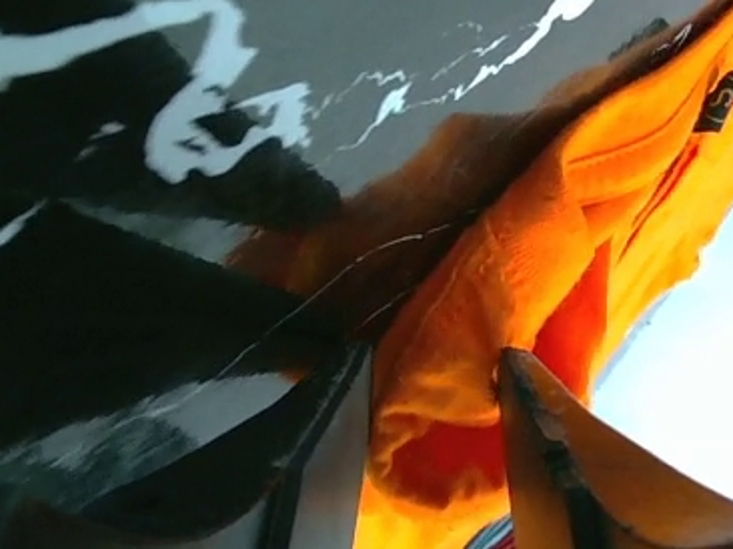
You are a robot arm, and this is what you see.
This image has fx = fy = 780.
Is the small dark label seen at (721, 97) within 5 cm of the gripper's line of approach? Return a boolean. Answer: false
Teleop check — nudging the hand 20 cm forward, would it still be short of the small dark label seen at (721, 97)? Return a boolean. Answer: false
